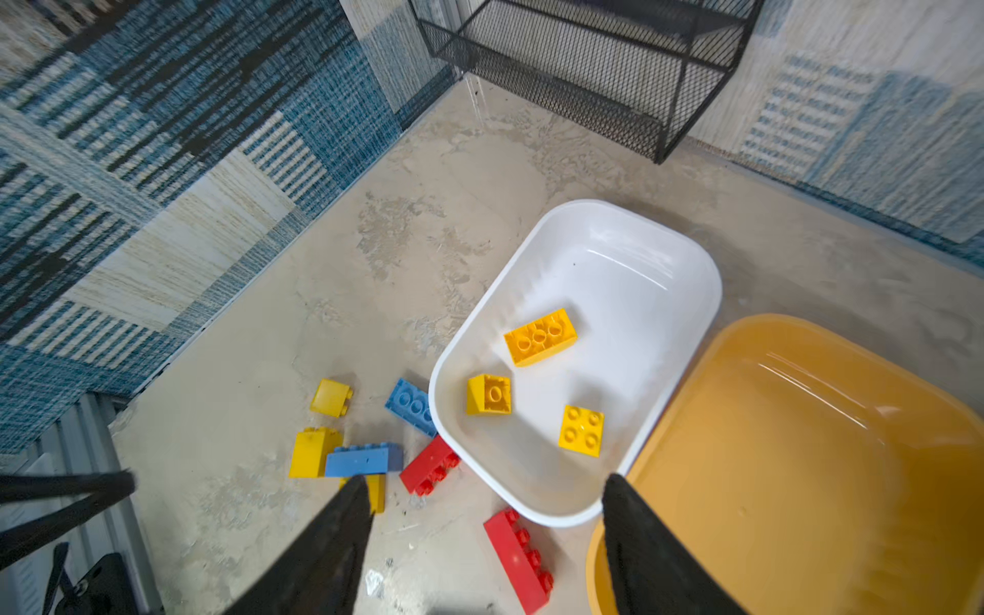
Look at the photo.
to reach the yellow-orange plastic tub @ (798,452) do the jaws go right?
yep
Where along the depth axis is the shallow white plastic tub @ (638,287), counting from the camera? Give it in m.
around 0.351 m
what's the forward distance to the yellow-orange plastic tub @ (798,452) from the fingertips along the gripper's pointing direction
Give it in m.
around 0.133 m
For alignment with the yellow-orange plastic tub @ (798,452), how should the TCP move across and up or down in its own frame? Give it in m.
0.244 m right, 0.130 m down
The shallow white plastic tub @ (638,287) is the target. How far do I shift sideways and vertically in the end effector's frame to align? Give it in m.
0.153 m right, 0.054 m down
